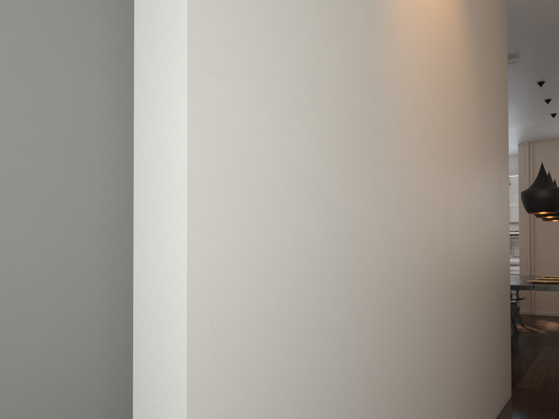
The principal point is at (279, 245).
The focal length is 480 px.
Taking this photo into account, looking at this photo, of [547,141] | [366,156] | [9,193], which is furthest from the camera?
[547,141]

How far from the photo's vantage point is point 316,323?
114cm

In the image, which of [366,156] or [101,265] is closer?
[366,156]

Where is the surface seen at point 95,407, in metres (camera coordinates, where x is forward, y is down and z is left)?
(1.79, 0.60, 0.68)

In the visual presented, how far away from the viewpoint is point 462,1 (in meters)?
2.34

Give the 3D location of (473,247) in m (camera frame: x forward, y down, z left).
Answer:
(2.46, 0.01, -0.99)

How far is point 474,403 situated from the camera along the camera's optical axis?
7.96 ft

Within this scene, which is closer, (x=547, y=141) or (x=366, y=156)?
(x=366, y=156)

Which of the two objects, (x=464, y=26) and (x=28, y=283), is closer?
(x=28, y=283)

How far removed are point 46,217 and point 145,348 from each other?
1008 millimetres

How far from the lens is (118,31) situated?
189cm

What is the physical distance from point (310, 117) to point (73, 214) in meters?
1.02

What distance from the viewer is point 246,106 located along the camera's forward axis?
0.93m

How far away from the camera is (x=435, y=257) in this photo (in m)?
1.92

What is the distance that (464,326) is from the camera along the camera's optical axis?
2.29 meters

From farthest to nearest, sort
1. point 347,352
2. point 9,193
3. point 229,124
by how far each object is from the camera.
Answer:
point 9,193
point 347,352
point 229,124

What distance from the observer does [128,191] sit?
1922mm

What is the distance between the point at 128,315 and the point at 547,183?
15.2ft

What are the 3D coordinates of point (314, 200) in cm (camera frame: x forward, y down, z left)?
(114, -11, -8)

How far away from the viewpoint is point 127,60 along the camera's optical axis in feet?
6.32

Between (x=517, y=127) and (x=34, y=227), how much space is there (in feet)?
22.8

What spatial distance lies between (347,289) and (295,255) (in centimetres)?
27

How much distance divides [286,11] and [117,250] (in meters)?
1.17
